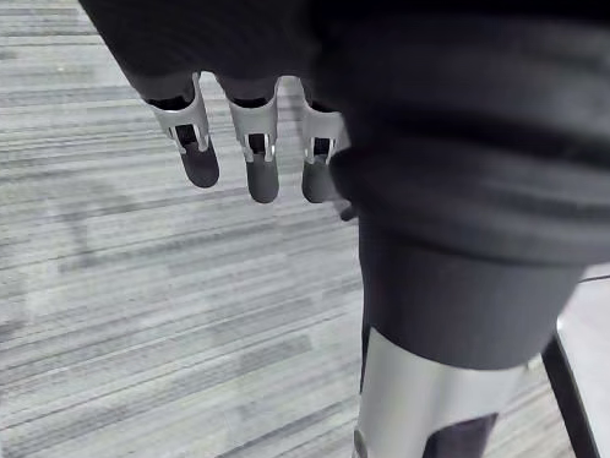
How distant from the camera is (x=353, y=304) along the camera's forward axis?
0.66 metres

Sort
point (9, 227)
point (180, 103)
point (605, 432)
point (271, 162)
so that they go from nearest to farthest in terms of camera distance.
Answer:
point (180, 103) → point (271, 162) → point (9, 227) → point (605, 432)

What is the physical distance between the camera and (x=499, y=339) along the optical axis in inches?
2.38

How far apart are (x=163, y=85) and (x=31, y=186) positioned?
0.53 meters

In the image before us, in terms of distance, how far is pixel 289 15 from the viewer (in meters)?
0.07

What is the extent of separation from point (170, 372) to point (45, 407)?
0.484ft

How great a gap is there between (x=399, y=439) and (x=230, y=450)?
1.829 ft

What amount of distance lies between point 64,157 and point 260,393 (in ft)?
1.46

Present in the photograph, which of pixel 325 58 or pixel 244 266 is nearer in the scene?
pixel 325 58

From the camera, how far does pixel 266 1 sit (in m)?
0.07

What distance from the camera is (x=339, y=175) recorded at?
0.07 metres

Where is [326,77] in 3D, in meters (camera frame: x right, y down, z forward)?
(0.004, -0.026, 0.065)

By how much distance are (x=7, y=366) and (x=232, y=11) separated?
0.58 metres

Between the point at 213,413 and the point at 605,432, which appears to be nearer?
the point at 213,413

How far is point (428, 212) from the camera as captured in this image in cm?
5.8

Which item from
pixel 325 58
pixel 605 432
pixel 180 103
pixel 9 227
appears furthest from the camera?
pixel 605 432

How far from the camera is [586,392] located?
790 mm

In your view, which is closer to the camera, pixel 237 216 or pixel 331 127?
pixel 331 127

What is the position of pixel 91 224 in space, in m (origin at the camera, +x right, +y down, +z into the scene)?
(-0.299, -0.005, 0.542)

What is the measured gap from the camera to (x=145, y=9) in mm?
78

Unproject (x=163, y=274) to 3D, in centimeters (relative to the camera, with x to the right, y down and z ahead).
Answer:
(-20.8, 6.8, 55.8)

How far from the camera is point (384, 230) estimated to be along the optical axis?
0.07m

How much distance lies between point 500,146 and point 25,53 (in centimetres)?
70.8
